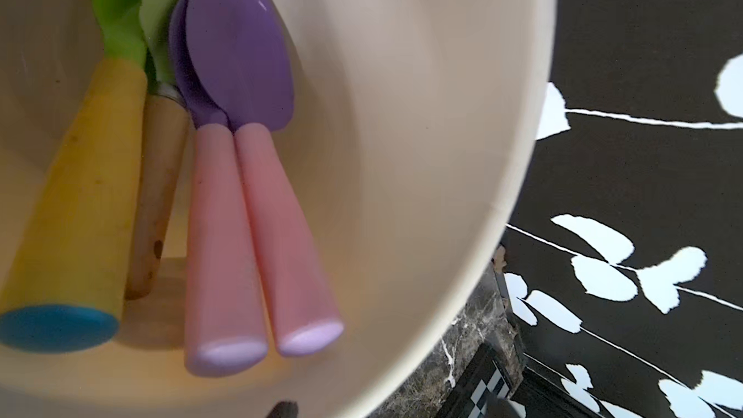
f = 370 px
A horizontal line sweeps down the photo from the top edge. Which of the yellow hand trowel at (x=59, y=310) or the purple round trowel at (x=235, y=43) does it touch first? the purple round trowel
To stretch a string straight from the camera to one object, which needs the shorter string, the purple round trowel at (x=235, y=43) or the yellow hand trowel at (x=59, y=310)? the yellow hand trowel
If the gripper traveled in a straight line from the camera to each object, which trip would be longer, the yellow hand trowel at (x=59, y=310) or the brown wooden handle at (x=165, y=123)? the brown wooden handle
Printing this photo line by line beginning at the top, would the brown wooden handle at (x=165, y=123) start printing later than the purple round trowel at (x=235, y=43)? yes
